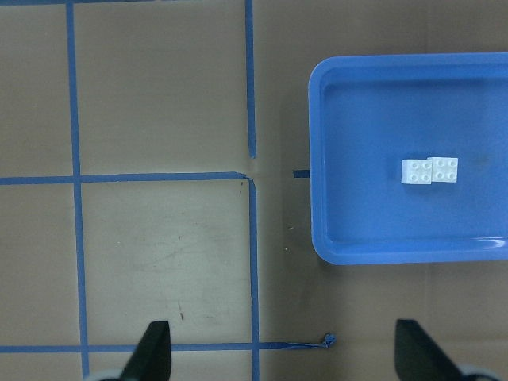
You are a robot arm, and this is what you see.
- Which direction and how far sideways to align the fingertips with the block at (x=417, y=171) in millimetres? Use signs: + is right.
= +195
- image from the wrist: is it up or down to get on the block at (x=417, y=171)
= up
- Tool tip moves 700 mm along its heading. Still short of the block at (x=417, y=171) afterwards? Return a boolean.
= False
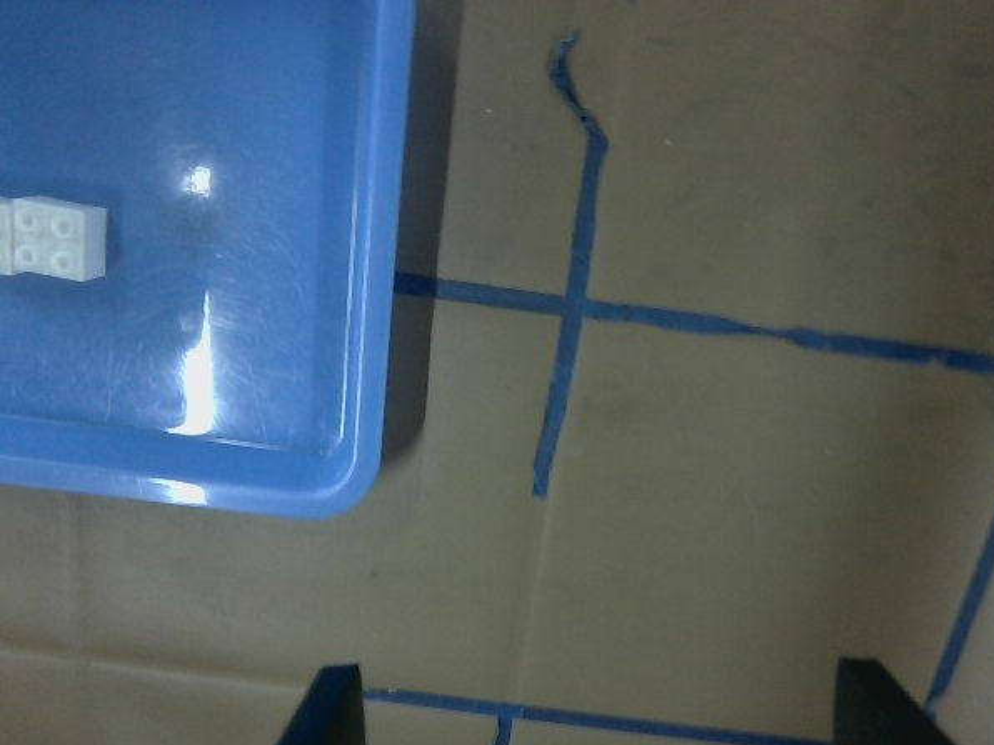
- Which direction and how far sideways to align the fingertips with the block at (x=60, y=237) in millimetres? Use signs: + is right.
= -226
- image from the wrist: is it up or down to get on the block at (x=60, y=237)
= up
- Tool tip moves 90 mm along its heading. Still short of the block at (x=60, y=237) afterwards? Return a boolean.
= True
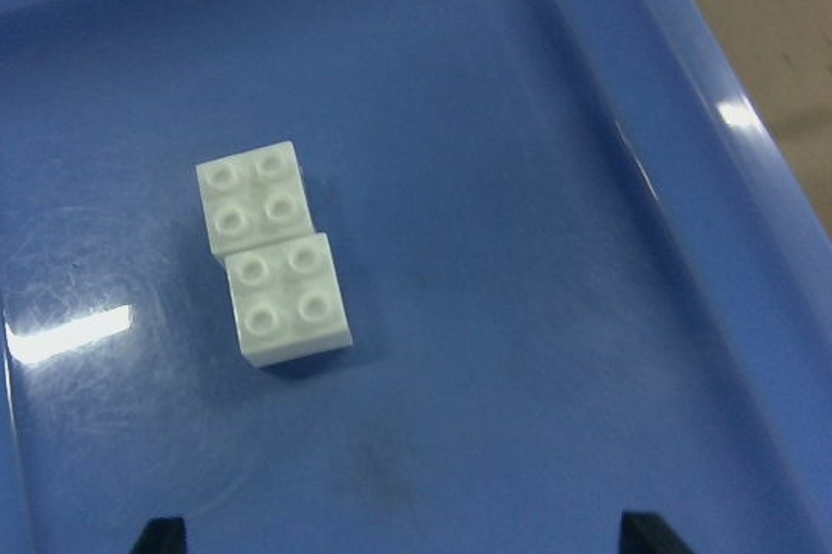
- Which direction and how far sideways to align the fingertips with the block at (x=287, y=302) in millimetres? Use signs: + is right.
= -29
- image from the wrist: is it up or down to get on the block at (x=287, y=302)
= up
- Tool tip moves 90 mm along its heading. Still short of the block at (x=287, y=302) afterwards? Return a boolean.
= False
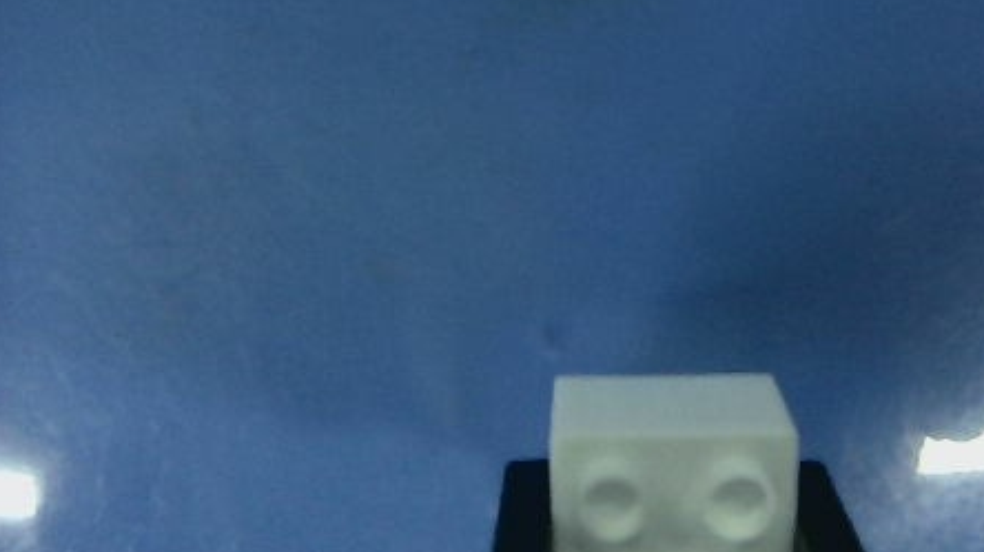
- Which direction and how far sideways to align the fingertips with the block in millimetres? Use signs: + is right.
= -2
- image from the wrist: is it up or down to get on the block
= up
